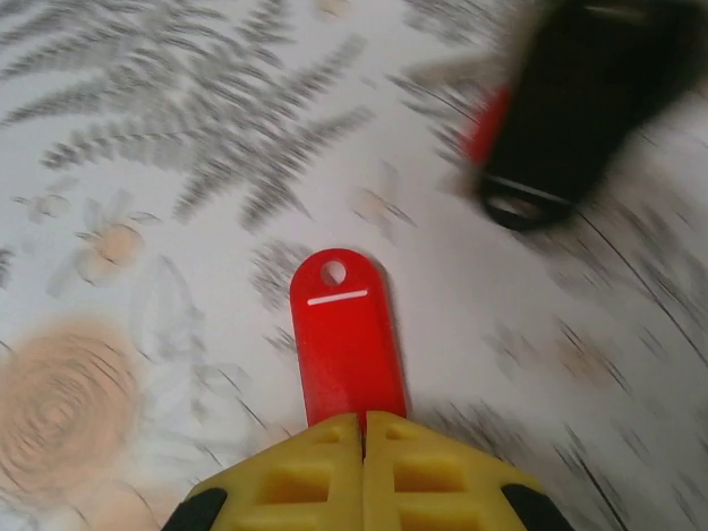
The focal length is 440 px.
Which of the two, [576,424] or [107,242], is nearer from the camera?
[576,424]

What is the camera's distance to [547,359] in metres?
0.10

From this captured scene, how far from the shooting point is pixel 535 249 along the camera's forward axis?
111 mm

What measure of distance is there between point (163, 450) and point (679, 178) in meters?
0.15

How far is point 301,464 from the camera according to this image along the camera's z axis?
70 mm

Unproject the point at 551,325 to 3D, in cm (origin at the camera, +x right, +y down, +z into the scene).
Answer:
(4.7, 1.4, 10.4)

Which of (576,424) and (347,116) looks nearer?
(576,424)

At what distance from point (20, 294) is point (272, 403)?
0.07 metres

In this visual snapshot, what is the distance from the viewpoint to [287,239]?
0.12m

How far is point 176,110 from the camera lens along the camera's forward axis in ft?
0.43

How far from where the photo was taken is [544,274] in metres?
0.11

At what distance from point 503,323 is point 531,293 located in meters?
0.01

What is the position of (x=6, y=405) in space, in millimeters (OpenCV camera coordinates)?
(-82, 33, 104)

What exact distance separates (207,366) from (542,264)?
85mm

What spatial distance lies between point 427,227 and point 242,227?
48mm

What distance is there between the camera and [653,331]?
10.3 centimetres

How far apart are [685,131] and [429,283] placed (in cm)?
8.5

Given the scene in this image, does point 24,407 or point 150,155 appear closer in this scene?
point 24,407

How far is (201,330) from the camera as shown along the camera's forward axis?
4.26 inches

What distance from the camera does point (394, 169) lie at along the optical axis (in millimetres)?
121

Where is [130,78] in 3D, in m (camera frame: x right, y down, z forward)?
(-0.069, -0.058, 0.136)
